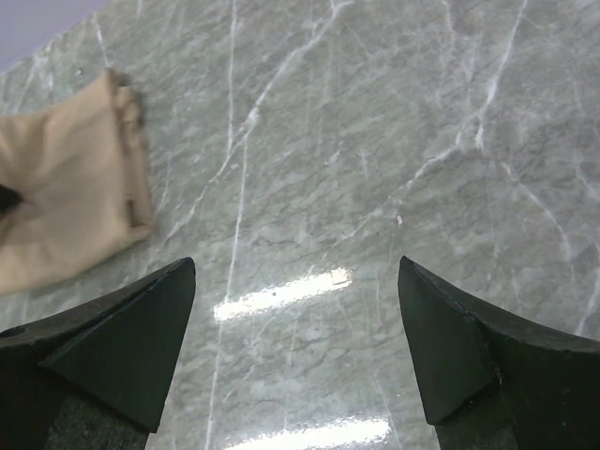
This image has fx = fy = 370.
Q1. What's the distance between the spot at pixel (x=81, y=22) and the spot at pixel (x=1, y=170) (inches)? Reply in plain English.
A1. They're about 9.4 inches apart.

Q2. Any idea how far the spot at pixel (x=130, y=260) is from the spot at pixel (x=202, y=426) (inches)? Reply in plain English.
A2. It's about 7.4 inches.

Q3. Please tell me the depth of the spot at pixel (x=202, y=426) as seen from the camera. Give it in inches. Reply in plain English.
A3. It's about 13.3 inches away.

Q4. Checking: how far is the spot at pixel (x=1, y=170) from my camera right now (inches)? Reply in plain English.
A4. I'd estimate 17.8 inches.

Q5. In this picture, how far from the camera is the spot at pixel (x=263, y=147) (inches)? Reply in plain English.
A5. It's about 14.5 inches away.

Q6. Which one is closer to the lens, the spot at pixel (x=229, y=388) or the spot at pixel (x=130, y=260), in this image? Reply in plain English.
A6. The spot at pixel (x=229, y=388) is closest.

